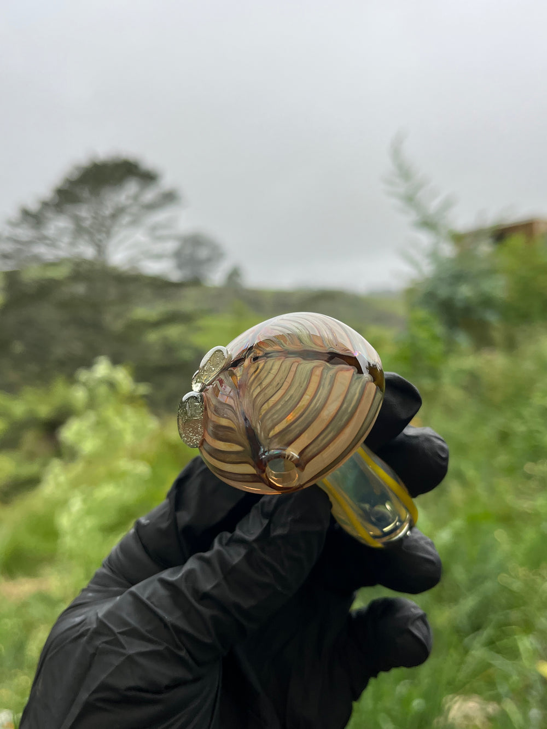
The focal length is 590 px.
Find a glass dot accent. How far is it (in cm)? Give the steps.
Location: (191, 419)
Opposite edges: (191, 448), (192, 392)
Span in the image = √((192 - 191)² + (448 - 392)²) = 56 px
Physical span ≈ 1.6 cm
Depth = focal length × physical span / span in the image = 590 × 1.6 / 56 = 16.9 cm
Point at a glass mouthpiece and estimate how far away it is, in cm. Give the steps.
Location: (370, 499)
Opposite edges: (342, 464), (400, 538)
Span in the image = √((400 - 342)² + (538 - 464)²) = 94 px
Physical span ≈ 3.0 cm
Depth = focal length × physical span / span in the image = 590 × 3.0 / 94 = 18.8 cm
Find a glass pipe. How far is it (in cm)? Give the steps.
Location: (298, 419)
Opposite edges: (215, 347), (410, 524)
Span in the image = √((410 - 215)² + (524 - 347)²) = 263 px
Physical span ≈ 7.2 cm
Depth = focal length × physical span / span in the image = 590 × 7.2 / 263 = 16.2 cm
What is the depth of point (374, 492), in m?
0.188
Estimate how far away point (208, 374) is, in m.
0.170
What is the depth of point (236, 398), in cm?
16.2
